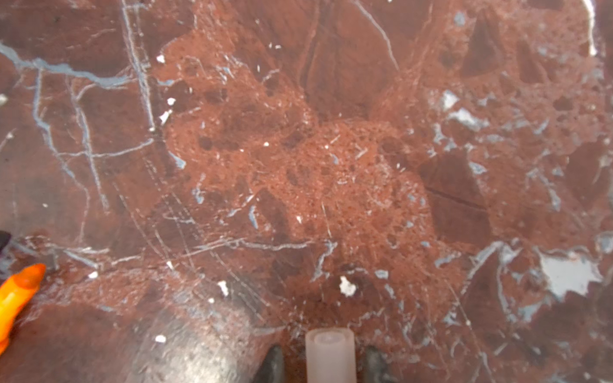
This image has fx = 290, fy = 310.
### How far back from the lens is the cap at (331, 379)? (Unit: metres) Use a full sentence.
From the viewpoint of this photo, the cap at (331, 379) is 0.097 metres away.

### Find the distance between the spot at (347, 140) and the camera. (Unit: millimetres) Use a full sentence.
Seen from the camera, the spot at (347, 140) lies at a depth of 105 millimetres.

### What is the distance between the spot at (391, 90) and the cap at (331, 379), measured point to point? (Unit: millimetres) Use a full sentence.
The cap at (331, 379) lies at a distance from the spot at (391, 90) of about 97 millimetres.

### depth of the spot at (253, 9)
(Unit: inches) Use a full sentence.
Measured from the camera, the spot at (253, 9) is 4.4 inches away.

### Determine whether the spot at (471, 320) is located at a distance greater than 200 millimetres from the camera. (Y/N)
N.

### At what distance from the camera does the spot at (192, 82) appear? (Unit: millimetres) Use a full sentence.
Seen from the camera, the spot at (192, 82) lies at a depth of 109 millimetres.

